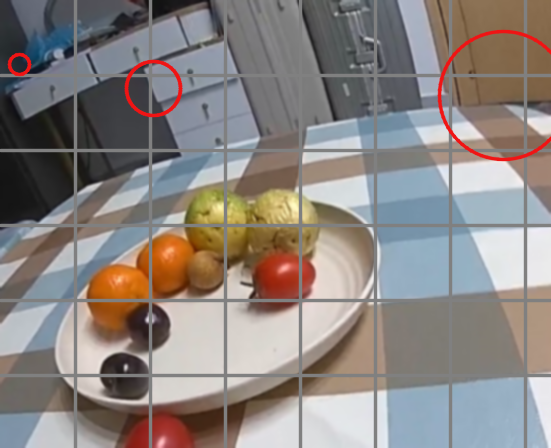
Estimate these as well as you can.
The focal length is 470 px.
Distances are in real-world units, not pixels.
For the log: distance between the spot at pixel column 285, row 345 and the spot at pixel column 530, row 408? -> 12.8cm
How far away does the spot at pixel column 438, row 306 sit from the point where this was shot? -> 24.2cm
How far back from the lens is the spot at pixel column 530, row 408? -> 16.6cm
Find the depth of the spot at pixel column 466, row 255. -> 27.9cm
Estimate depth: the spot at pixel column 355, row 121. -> 62.1cm
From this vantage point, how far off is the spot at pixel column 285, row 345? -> 23.8cm
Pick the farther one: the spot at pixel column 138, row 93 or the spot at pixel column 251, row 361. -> the spot at pixel column 138, row 93
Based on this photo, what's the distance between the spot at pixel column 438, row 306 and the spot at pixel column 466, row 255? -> 5.5cm
